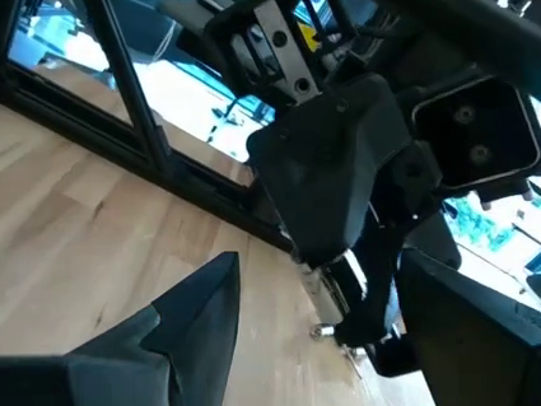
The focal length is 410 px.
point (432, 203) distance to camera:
176 millimeters
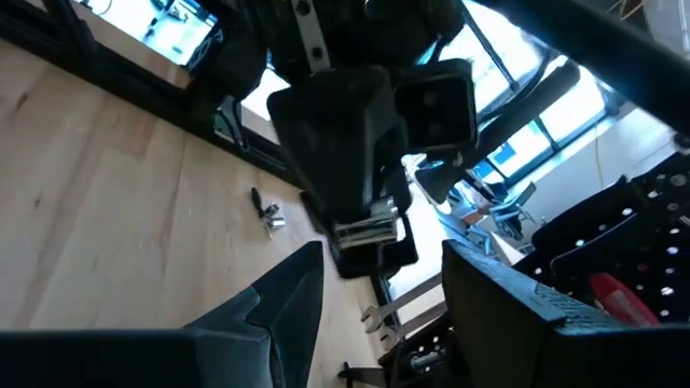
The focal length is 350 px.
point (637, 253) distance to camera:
286 millimeters
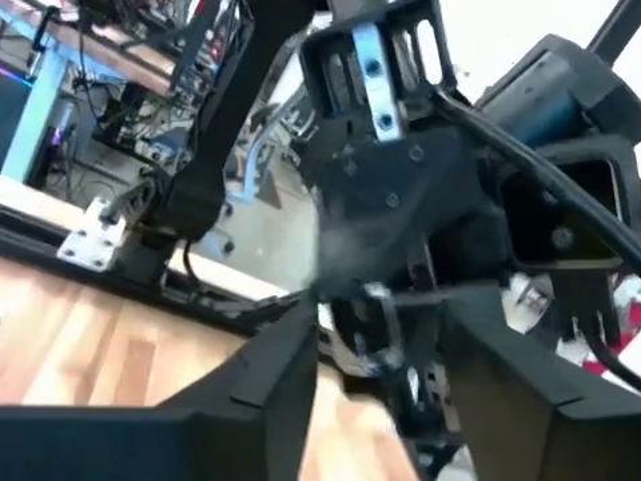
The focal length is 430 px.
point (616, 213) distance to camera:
158 millimeters
